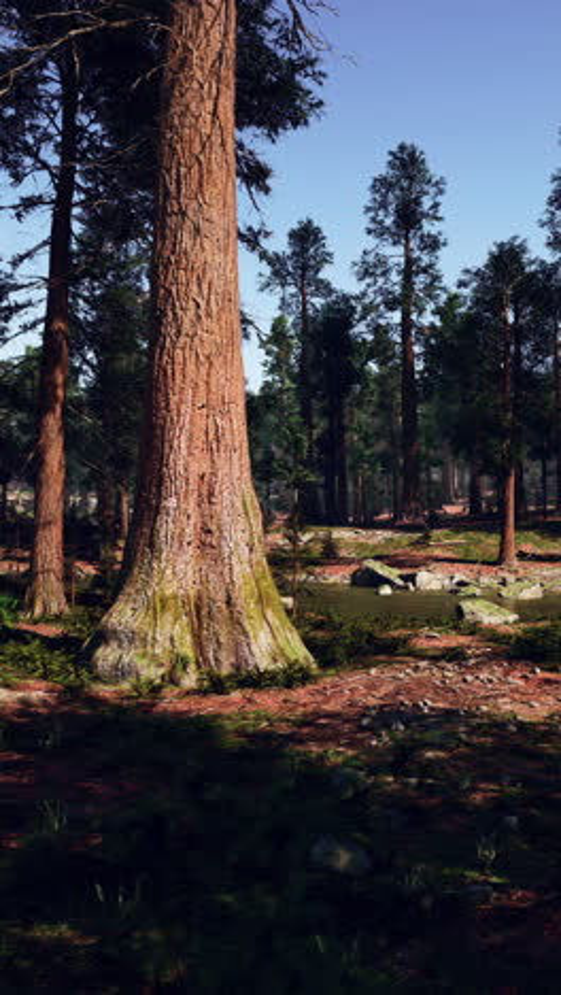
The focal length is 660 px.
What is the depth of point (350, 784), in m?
4.062
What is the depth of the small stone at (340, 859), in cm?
313.8
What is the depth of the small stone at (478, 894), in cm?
281.6
